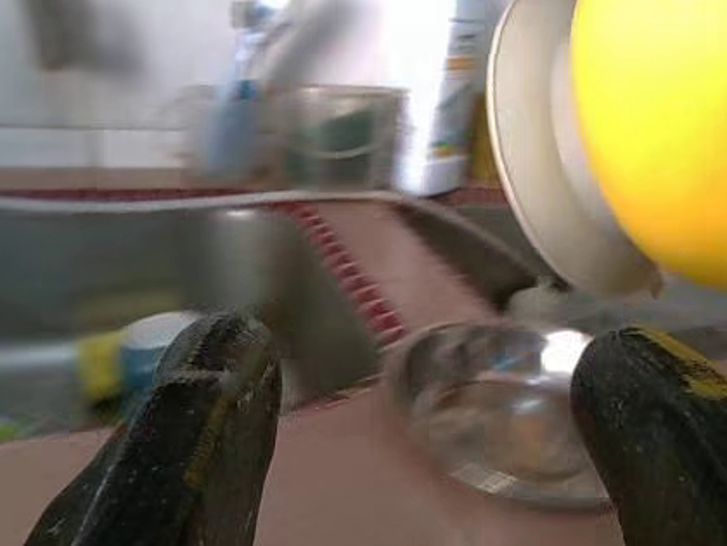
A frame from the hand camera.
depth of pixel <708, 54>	173 millimetres.
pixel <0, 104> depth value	617 millimetres.
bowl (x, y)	<720, 113>
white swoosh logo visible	Nope.
